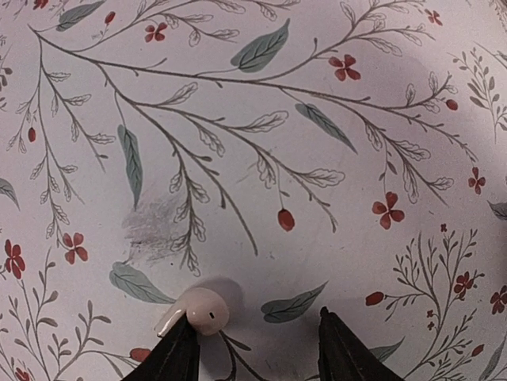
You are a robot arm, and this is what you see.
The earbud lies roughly 2.1 cm from the fingertips.
